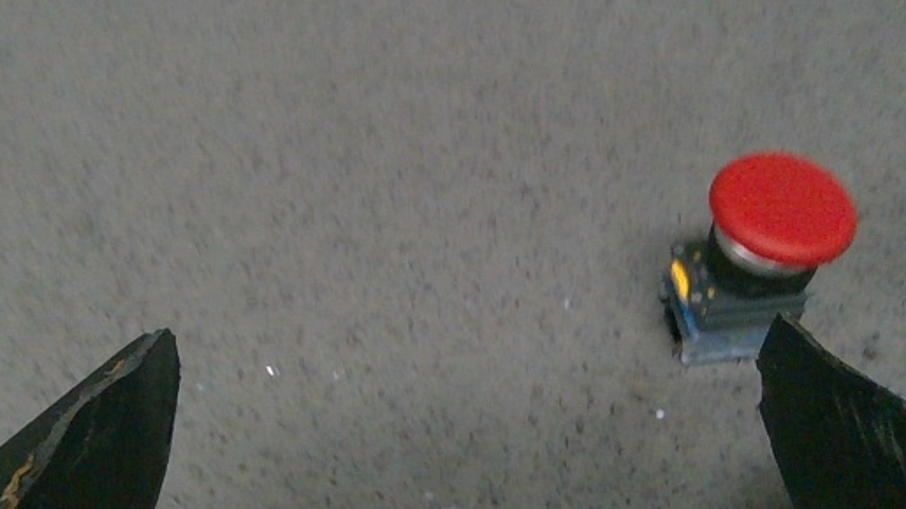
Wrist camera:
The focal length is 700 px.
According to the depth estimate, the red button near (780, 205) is 19.2 cm from the camera.
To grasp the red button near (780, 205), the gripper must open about 3.8 cm.
